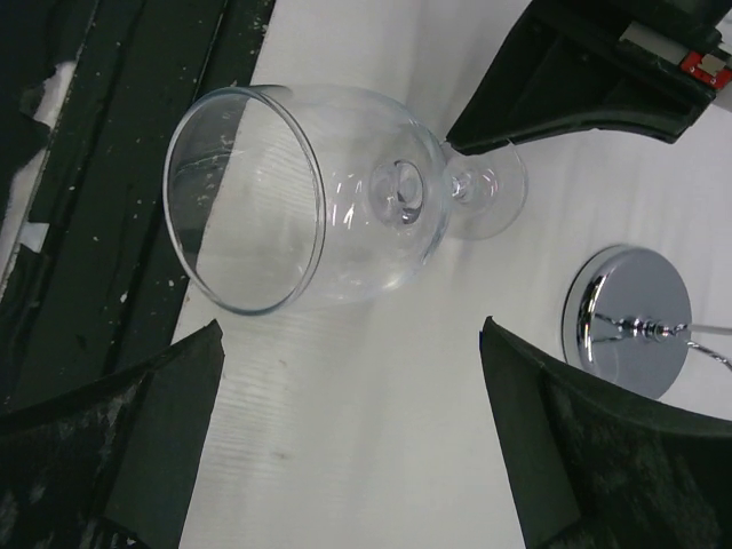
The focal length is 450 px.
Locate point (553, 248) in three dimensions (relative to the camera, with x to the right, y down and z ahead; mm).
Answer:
(155, -24, 377)

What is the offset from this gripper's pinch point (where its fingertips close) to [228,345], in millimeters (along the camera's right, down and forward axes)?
(-82, 23, 130)

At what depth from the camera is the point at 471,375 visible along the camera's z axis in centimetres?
34.7

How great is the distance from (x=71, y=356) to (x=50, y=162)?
10.7 centimetres

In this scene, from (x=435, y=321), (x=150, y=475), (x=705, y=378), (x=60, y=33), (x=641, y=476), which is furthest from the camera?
(x=705, y=378)

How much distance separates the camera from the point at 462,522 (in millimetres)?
345

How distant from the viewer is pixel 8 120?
9.16 inches

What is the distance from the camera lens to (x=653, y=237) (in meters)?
0.424

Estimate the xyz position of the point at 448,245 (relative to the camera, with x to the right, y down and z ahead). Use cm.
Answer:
(6.0, -2.4, 33.7)

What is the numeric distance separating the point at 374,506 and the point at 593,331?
225 millimetres

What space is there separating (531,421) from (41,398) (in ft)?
0.852

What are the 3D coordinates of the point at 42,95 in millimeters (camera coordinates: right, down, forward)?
(-175, -97, 238)

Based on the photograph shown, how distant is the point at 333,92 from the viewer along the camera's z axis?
11.84 inches

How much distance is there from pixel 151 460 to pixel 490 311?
291mm

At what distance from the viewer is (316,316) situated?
300 mm

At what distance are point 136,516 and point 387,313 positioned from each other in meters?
0.235

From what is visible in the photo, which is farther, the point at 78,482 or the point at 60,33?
the point at 60,33

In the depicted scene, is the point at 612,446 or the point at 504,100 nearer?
the point at 612,446

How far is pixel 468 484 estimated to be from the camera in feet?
1.137

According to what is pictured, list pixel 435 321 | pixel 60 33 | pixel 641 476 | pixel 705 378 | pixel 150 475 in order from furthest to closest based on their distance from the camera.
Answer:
pixel 705 378 > pixel 435 321 > pixel 60 33 > pixel 150 475 > pixel 641 476

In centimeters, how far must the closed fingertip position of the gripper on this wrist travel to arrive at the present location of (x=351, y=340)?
16.2

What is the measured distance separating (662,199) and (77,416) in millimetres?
494

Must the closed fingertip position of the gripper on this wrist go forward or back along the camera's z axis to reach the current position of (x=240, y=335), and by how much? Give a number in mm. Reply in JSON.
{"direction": "forward", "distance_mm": 132}

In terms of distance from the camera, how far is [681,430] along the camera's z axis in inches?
2.42

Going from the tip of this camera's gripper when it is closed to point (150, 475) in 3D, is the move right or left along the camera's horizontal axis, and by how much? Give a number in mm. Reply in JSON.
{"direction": "left", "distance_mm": 43}

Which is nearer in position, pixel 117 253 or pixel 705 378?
pixel 117 253

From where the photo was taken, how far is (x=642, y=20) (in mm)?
198
